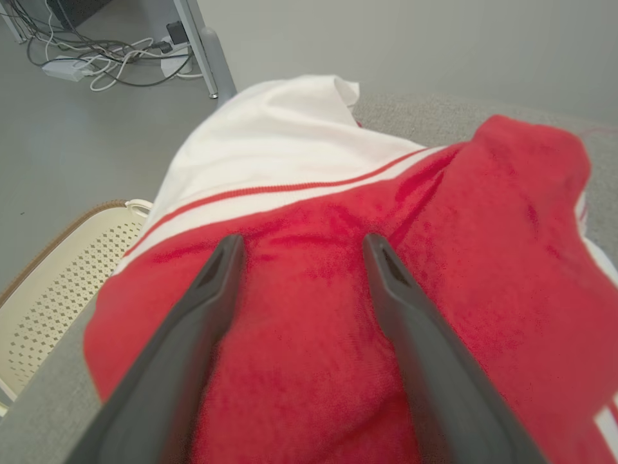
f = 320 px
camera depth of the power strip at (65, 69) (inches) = 45.1
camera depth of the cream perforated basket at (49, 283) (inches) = 19.9
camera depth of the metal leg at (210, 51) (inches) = 26.5
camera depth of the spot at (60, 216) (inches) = 31.6
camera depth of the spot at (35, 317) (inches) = 19.2
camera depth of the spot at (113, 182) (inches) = 32.6
